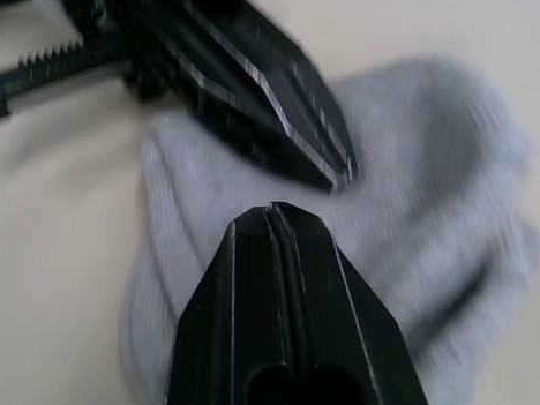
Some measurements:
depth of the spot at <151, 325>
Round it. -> 0.10 meters.
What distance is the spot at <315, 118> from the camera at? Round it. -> 0.11 meters.
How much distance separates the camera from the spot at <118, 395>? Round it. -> 0.10 meters.
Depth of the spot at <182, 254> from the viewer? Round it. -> 0.11 meters.
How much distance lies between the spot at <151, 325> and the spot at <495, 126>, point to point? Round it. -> 0.09 meters.
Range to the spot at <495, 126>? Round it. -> 0.11 meters.
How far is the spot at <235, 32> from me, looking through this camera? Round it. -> 0.12 meters.
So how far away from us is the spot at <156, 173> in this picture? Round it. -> 0.13 meters.
